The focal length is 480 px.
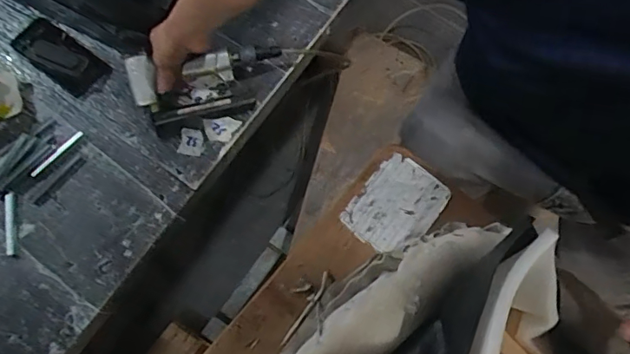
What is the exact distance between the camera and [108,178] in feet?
2.581

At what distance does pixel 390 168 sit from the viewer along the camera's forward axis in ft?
1.639

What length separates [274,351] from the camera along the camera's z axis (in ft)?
1.432

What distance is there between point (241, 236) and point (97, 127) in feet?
2.490

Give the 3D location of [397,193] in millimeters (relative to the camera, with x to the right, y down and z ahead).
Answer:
(83, 17, 492)

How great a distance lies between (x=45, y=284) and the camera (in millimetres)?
732

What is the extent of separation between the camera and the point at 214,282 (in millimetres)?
1433

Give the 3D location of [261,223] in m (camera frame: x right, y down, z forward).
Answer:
(-0.167, 0.146, 1.518)

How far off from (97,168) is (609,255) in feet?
2.425

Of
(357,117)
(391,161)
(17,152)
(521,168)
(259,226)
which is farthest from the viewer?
(259,226)

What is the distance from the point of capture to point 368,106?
137.5cm

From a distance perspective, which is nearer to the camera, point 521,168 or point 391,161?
point 391,161

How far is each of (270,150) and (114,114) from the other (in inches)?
31.23

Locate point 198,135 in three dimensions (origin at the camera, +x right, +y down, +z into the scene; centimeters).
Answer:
(-19.5, -6.9, 81.0)

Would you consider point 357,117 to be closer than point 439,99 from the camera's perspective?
No

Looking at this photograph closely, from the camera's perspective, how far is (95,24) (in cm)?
82.7

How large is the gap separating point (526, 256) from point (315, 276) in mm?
196

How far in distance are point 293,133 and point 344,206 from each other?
112.4 cm

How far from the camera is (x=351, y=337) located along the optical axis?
38.3 cm

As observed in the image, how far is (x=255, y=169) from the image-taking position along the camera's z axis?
61.20 inches

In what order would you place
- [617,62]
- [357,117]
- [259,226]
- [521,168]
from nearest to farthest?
[617,62], [521,168], [357,117], [259,226]

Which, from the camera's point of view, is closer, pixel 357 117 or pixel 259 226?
pixel 357 117

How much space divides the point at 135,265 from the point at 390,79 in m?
0.914
